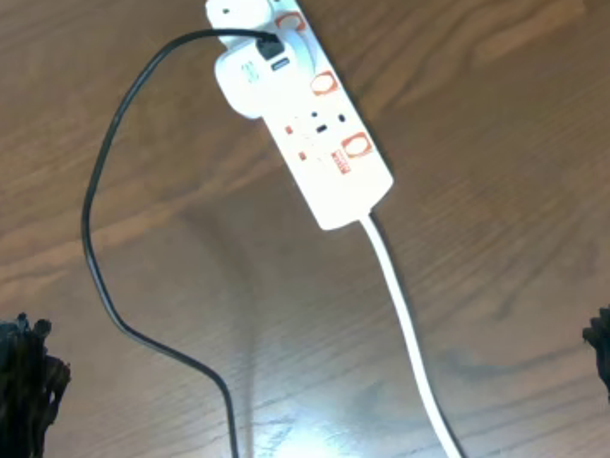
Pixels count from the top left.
**Question:** Tell me the gap between the fingertips and the white elongated power strip at (x=280, y=83).
[a] 6.5 inches
[b] 3.4 inches
[c] 1.8 inches
[d] 12.2 inches
**Answer:** d

